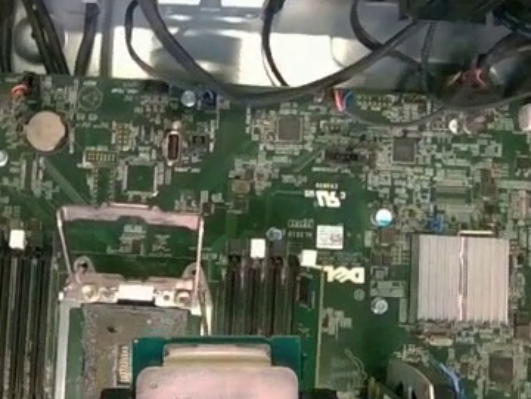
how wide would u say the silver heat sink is It measures about 1.8in.
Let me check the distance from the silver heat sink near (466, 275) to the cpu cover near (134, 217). I'd say 6.4in.
